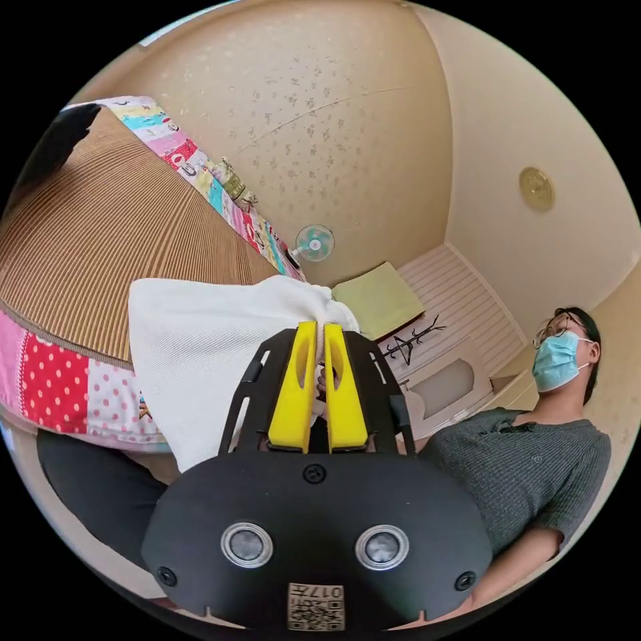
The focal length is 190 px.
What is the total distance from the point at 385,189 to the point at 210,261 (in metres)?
2.25

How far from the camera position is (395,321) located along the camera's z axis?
260.3 cm

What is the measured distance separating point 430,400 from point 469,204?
9.803 ft

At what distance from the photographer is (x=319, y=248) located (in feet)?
6.15

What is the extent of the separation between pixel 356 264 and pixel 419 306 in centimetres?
115.5

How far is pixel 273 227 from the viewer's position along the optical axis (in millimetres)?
1819

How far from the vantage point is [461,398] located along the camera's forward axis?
7.191ft

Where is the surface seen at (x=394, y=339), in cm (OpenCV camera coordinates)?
(106.6, 17.9, 273.1)

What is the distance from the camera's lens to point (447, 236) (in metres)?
2.91

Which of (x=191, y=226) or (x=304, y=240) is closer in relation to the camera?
(x=191, y=226)

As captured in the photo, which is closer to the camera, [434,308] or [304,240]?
[304,240]

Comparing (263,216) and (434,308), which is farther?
(434,308)

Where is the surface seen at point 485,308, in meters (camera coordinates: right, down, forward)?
(2.732, -0.330, 2.461)

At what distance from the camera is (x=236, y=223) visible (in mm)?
1010

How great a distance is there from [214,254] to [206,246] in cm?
4.4

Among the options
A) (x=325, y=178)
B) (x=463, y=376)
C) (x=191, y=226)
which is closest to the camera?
(x=191, y=226)

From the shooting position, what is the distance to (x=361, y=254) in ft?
8.74

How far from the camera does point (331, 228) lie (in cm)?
210.4

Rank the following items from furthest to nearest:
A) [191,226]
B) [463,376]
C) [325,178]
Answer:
[463,376] → [325,178] → [191,226]

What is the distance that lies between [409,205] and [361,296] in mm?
1531

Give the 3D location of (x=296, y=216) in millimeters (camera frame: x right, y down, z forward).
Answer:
(-294, -1206, 1811)

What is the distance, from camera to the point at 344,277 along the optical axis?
2.95 m

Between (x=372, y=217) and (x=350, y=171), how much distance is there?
73.0 centimetres
